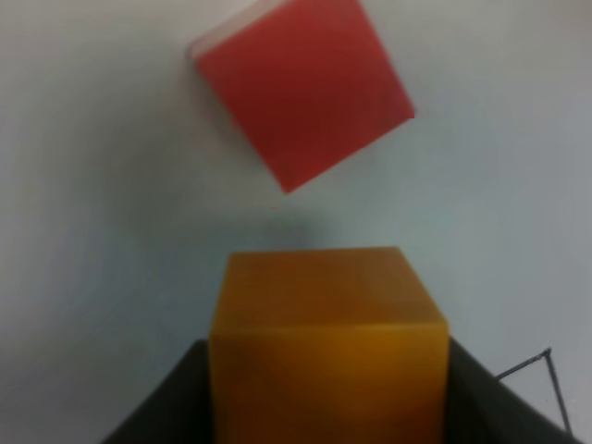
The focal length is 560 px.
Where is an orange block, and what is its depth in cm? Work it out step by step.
Location: (329, 339)
Endpoints: (210, 345), (448, 345)
Size in the image = 448 − 210 = 238 px
Physical size ≈ 3.9 cm
Depth = focal length × physical size ÷ size in the image = 560 × 3.9 ÷ 238 = 9.2 cm
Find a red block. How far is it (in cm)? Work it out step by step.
Location: (301, 71)
Endpoints: (236, 120), (376, 35)
Size in the image = √((376 − 236)² + (120 − 35)²) = 164 px
Physical size ≈ 4.0 cm
Depth = focal length × physical size ÷ size in the image = 560 × 4.0 ÷ 164 = 13.7 cm
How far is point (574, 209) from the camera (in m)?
0.217
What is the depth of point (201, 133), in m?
0.172
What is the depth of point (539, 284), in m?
0.226
